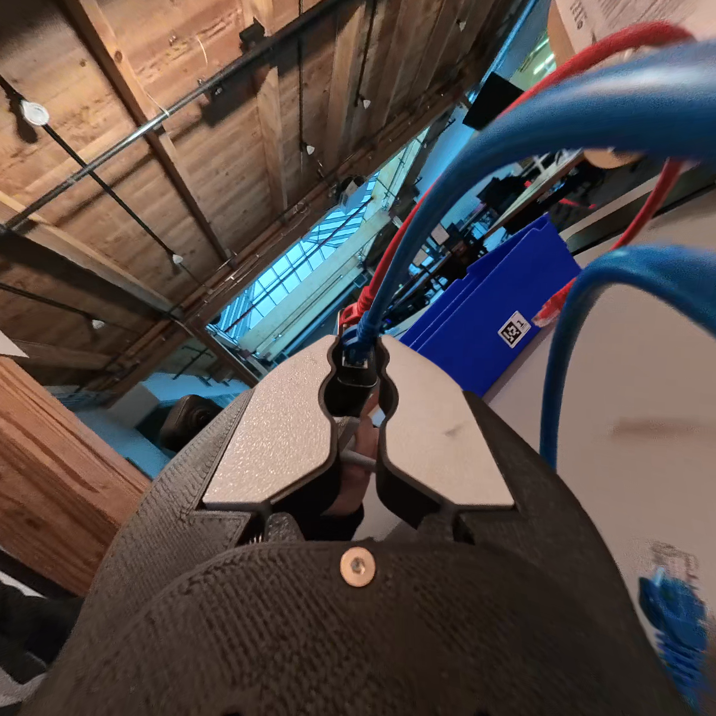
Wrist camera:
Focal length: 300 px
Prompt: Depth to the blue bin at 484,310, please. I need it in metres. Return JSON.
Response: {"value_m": 0.37}

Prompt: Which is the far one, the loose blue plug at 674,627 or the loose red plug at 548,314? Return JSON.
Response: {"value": "loose red plug"}

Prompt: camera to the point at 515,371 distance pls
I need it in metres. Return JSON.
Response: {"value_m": 0.36}

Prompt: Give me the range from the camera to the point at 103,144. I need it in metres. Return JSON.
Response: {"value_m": 2.49}

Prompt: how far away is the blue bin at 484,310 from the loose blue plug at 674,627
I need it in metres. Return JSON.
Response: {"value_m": 0.31}

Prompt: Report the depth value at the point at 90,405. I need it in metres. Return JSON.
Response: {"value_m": 4.49}

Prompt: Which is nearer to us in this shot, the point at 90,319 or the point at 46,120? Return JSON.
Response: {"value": "point at 46,120"}

